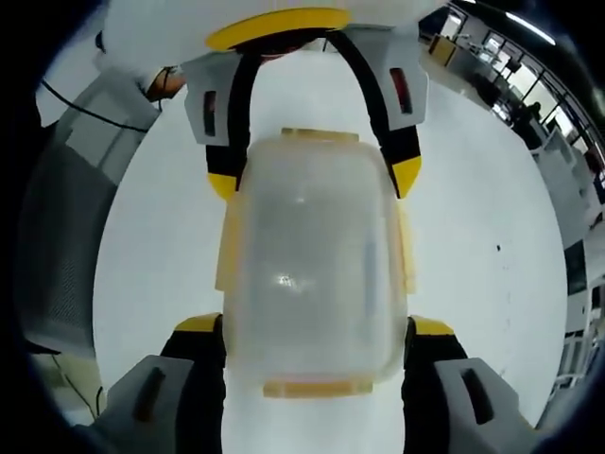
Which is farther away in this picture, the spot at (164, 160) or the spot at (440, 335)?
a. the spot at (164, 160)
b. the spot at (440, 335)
a. the spot at (164, 160)
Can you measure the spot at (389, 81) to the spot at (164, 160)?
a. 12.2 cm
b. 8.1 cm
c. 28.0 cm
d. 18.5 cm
c. 28.0 cm
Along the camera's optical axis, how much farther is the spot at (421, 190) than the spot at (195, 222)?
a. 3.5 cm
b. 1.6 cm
a. 3.5 cm
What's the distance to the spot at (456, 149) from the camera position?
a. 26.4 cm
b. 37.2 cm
a. 26.4 cm
